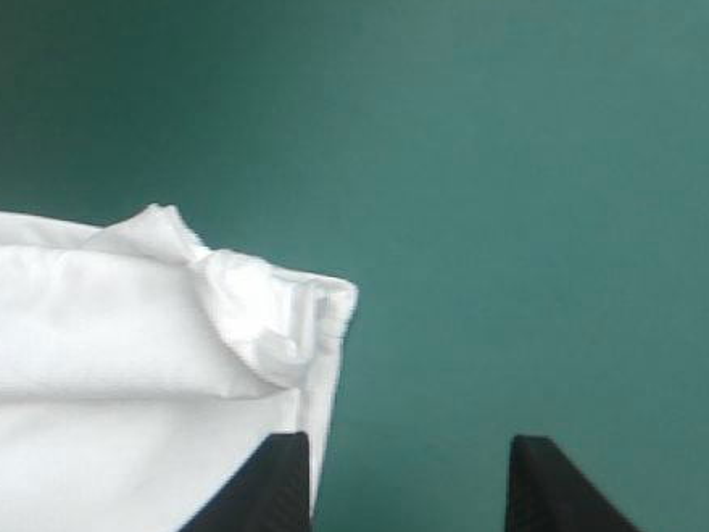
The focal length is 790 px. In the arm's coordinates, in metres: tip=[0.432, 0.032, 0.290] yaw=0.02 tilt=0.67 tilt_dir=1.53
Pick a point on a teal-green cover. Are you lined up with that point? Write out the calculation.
Teal-green cover: at (611, 174)
Spot straight below the gripper: (375, 516)
Gap right in the image: about 0.103 m
Gap up in the image: about 0.150 m
Image right, in the arm's axes = (cos(yaw), sin(yaw)) = (cos(0.02), sin(0.02)) = (1.000, 0.020)
Image up, in the arm's axes = (-sin(yaw), cos(yaw)) = (-0.020, 1.000)
Move = gap right * image right + gap up * image up = 0.103 * (1.000, 0.020) + 0.150 * (-0.020, 1.000) = (0.100, 0.152) m
Target = tip + move = (0.432, 0.032) + (0.100, 0.152) = (0.532, 0.184) m
Length of the move = sqrt(0.100^2 + 0.152^2) = 0.182 m
Lined up (within 0.02 m)? 0.182 >= 0.02, so no
